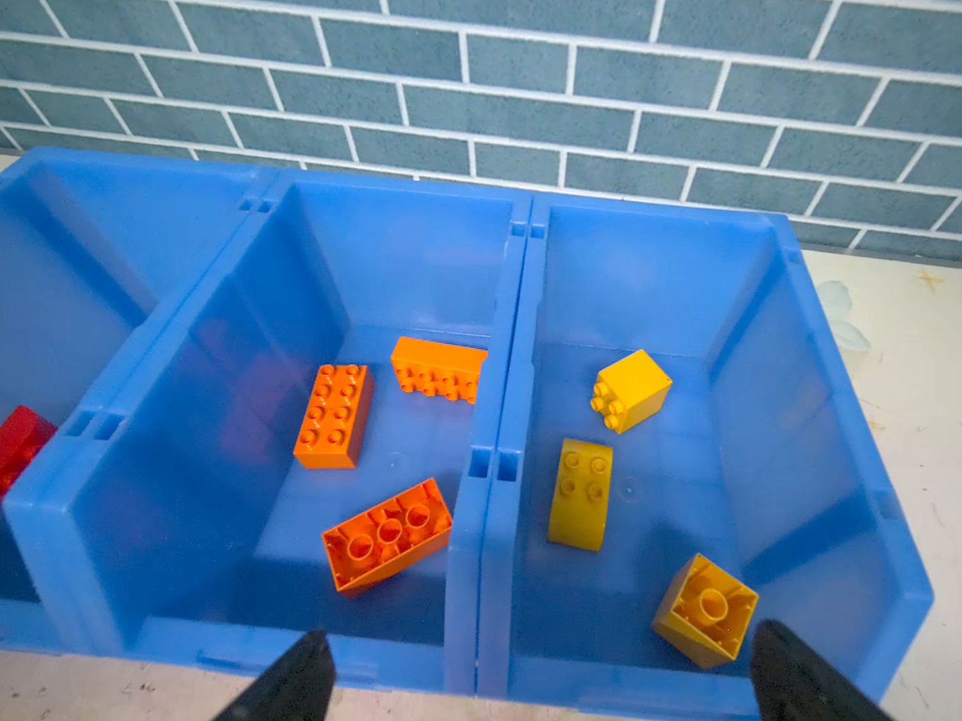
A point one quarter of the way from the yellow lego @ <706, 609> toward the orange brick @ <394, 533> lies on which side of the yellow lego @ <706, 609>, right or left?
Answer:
Left.
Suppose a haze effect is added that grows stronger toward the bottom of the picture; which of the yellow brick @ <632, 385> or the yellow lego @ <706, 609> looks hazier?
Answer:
The yellow lego.
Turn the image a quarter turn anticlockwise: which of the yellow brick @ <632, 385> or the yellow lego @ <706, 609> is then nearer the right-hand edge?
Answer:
The yellow lego.
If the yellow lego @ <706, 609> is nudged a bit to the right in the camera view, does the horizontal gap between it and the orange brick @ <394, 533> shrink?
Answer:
No.
